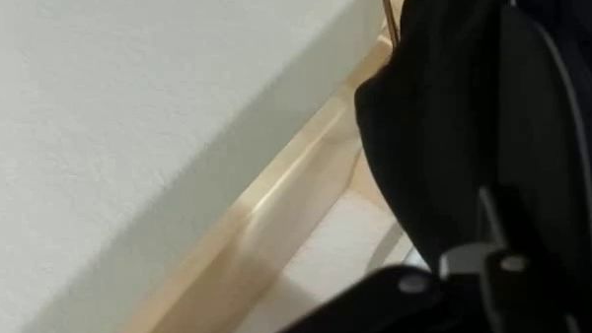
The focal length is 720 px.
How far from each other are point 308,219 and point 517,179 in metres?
0.594

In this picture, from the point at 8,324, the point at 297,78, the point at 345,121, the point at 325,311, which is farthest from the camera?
the point at 297,78

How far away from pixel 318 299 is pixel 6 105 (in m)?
0.416

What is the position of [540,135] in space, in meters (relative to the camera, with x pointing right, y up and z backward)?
(0.051, 0.007, -0.146)

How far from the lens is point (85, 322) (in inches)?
29.86

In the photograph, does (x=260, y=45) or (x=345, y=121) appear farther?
(x=260, y=45)

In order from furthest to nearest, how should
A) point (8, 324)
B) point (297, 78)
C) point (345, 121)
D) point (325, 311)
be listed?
1. point (297, 78)
2. point (8, 324)
3. point (345, 121)
4. point (325, 311)

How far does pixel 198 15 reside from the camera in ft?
3.184

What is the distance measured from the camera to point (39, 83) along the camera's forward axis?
35.13 inches

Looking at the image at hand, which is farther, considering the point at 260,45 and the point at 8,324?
the point at 260,45

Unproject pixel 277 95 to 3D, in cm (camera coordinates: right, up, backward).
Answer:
(-2.1, 9.0, -92.3)

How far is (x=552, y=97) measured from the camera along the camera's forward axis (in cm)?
14.4

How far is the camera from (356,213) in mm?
833

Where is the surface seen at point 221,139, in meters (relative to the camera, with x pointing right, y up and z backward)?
(-0.085, 0.032, -0.880)

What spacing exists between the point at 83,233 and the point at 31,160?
0.107m

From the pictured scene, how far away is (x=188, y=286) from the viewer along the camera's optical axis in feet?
1.674

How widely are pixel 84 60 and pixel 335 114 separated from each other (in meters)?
0.434

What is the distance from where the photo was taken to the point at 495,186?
15.7 centimetres

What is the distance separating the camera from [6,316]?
754mm

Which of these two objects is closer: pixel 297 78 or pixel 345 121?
pixel 345 121

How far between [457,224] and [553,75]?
4.6 cm

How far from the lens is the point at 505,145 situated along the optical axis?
158mm

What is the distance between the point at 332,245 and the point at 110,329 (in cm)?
24.1
